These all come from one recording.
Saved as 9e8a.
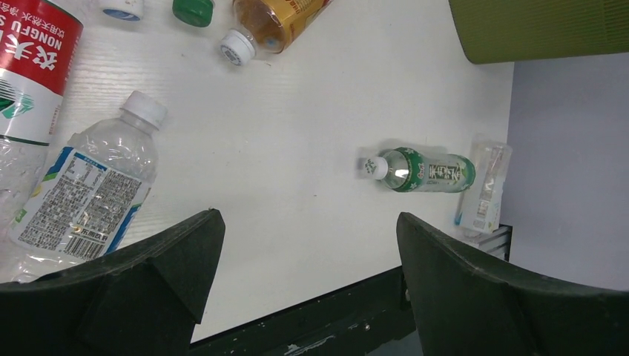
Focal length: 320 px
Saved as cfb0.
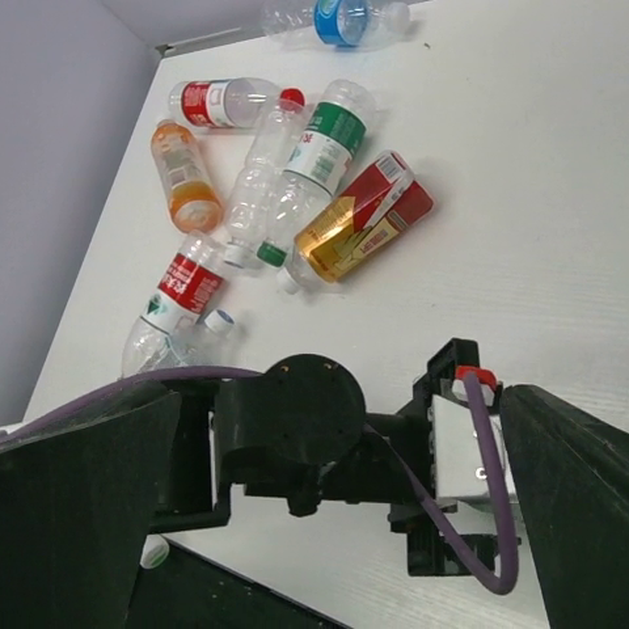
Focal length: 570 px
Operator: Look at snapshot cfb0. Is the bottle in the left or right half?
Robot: Left.
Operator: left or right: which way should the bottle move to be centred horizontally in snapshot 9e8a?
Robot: Left.
